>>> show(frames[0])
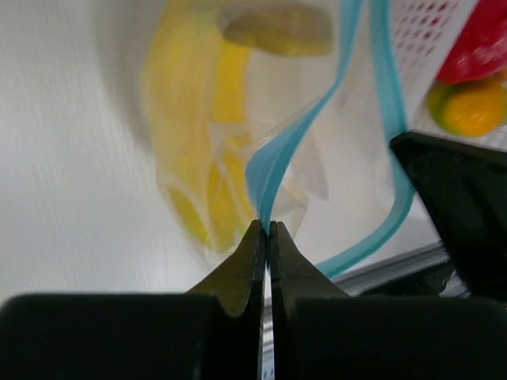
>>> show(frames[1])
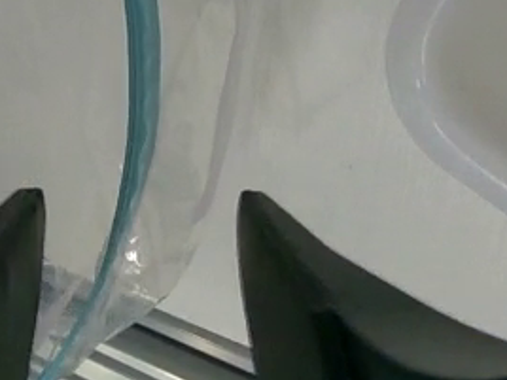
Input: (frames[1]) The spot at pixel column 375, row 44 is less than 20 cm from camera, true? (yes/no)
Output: no
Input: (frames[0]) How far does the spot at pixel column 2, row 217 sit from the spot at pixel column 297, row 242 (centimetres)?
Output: ~27.6 cm
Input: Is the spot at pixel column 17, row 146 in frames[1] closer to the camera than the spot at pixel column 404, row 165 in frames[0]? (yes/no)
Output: no
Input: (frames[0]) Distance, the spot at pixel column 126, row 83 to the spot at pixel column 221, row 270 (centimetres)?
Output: ~20.8 cm
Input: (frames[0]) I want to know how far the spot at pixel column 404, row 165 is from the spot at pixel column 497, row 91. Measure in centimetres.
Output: ~24.2 cm
